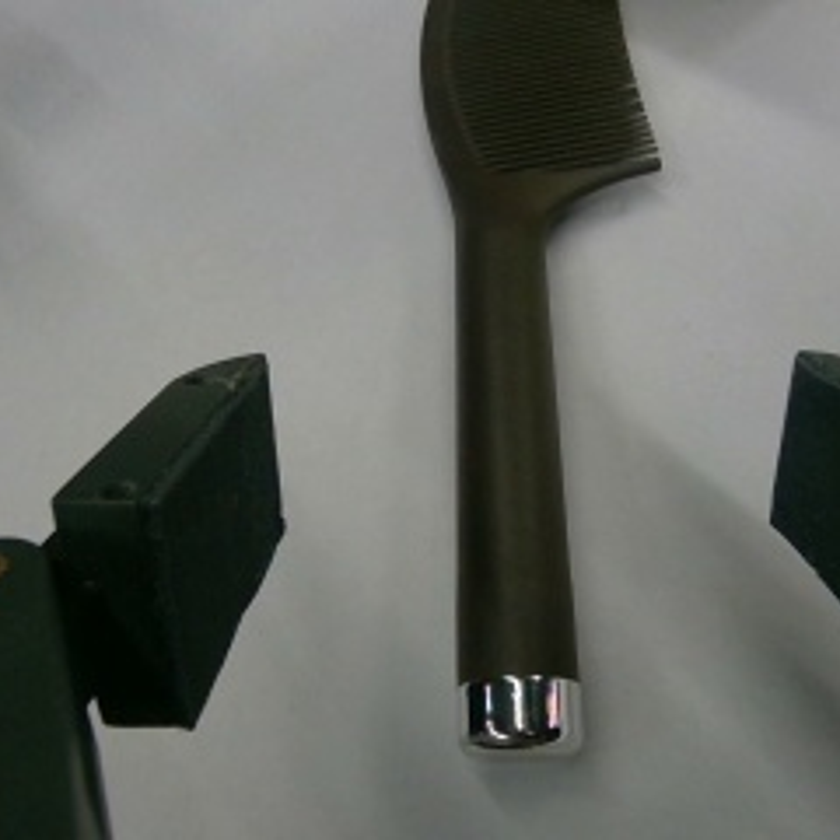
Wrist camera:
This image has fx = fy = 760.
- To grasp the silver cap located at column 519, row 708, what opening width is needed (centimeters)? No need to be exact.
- 1 centimetre
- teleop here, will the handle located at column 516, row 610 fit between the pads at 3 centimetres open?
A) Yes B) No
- A
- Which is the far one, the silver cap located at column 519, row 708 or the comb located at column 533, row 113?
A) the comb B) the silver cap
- A
